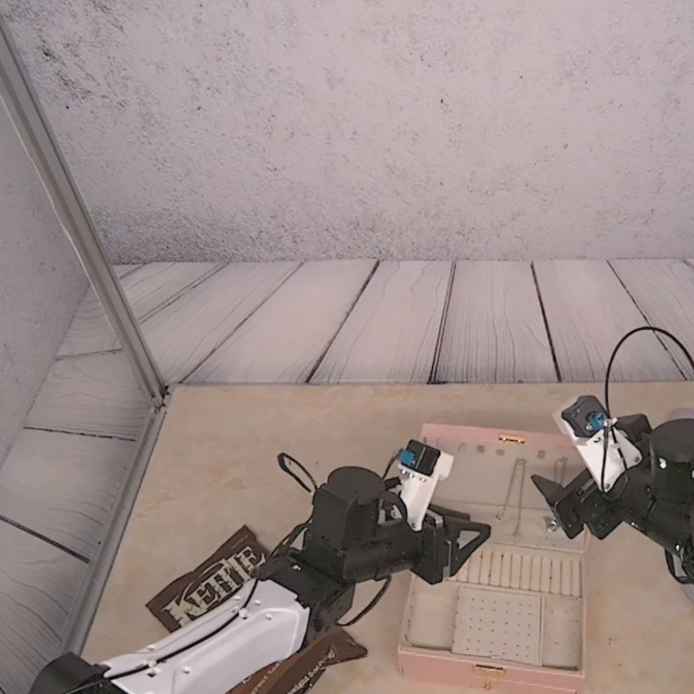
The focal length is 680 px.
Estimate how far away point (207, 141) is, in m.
0.934
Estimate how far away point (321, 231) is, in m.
1.041
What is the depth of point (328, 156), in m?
0.955
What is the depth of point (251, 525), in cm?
104.2
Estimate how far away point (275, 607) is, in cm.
58.8
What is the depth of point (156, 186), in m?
0.981
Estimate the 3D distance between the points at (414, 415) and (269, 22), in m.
0.616
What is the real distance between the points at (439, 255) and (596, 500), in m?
0.556
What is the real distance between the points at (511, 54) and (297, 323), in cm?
53.8
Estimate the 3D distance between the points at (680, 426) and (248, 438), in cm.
79.5
